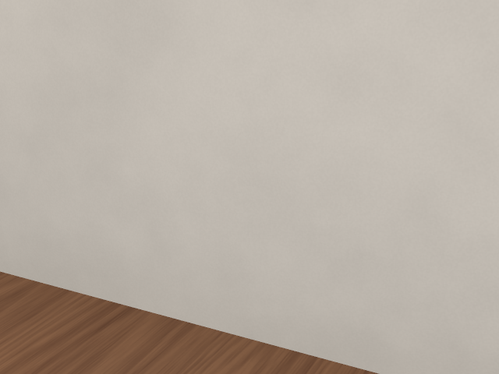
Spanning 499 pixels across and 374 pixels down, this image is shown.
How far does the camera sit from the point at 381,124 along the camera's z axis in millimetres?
193

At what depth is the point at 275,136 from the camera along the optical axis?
21.0 cm

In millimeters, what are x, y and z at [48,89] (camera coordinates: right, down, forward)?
(-77, -37, 243)

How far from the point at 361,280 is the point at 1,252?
0.17 m

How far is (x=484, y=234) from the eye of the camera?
0.19m

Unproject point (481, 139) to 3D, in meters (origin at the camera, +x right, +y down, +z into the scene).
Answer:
(0.067, -0.014, 0.183)

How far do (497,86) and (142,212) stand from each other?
0.14m

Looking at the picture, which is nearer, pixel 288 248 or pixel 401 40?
pixel 401 40

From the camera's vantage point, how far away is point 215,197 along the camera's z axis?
8.97 inches

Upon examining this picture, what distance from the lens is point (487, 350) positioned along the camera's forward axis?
0.671ft

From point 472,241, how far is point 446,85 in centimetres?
4.9

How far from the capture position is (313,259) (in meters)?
0.22

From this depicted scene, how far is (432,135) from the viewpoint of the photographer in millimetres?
188

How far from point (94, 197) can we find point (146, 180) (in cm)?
2.7

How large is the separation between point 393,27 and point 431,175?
0.05 m

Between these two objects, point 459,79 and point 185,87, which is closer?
point 459,79

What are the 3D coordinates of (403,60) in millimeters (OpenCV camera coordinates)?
(45, -37, 184)

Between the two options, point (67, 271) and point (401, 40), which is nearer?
point (401, 40)

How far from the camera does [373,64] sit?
0.617 feet

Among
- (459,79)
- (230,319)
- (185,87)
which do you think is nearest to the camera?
(459,79)

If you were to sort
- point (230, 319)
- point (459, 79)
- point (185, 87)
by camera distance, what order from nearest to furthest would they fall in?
1. point (459, 79)
2. point (185, 87)
3. point (230, 319)

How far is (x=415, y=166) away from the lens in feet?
0.63

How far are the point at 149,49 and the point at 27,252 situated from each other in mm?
117
